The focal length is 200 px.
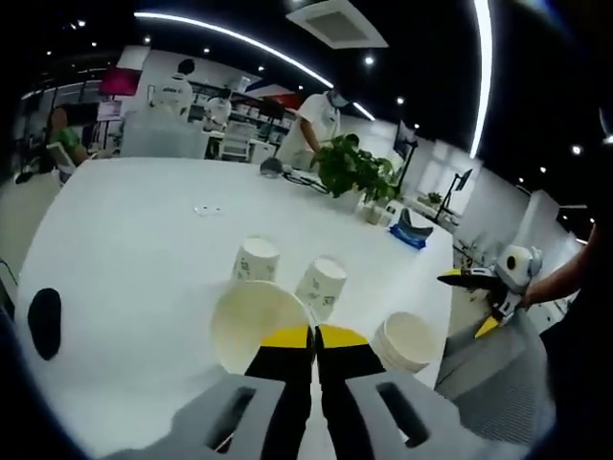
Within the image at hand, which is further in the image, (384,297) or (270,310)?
(384,297)

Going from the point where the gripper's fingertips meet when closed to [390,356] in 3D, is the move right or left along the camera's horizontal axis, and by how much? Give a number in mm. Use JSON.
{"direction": "right", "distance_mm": 76}

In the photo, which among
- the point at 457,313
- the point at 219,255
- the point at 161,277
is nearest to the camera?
the point at 161,277

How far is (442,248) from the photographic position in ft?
3.162

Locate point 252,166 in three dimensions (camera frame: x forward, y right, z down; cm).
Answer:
(112.8, -34.9, -37.7)

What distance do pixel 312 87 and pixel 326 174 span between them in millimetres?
5844

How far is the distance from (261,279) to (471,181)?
5.964 meters

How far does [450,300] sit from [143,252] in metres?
0.748

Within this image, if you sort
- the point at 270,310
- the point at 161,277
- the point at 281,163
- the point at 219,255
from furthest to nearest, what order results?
the point at 281,163 → the point at 219,255 → the point at 161,277 → the point at 270,310

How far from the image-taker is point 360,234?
2.270 feet

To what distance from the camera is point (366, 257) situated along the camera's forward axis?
546 mm

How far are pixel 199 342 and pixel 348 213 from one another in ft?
2.566

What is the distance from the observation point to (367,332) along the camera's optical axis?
0.293m

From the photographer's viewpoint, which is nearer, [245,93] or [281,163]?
[281,163]

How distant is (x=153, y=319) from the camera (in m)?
0.177

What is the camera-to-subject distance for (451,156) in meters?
4.365

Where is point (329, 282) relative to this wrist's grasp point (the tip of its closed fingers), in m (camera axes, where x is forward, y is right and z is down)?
(0.133, 0.026, 0.018)

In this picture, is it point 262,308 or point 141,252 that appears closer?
point 262,308

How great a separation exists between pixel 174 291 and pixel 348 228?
57.9 centimetres

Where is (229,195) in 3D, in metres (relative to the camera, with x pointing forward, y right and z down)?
(0.600, -0.259, -0.107)

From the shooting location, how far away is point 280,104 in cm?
371.1

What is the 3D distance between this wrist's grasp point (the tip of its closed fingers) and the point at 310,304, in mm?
156

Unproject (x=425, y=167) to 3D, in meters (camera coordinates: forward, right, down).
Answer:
(4.854, 3.224, -1.759)

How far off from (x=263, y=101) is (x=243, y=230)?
13.521 ft

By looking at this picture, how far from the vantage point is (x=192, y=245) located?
0.332 m

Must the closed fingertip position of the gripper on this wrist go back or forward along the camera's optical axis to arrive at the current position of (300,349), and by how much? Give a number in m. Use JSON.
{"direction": "back", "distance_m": 0.044}

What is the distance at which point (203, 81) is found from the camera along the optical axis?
3.403 meters
